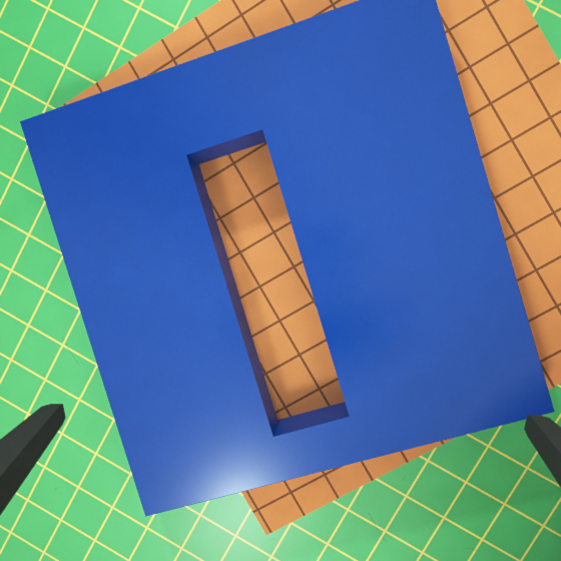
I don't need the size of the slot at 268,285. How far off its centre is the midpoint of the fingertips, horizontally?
3.0 cm
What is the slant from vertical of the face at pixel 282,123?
90 degrees
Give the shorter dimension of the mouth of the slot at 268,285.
4.0 cm
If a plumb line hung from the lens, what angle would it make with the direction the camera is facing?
6 degrees
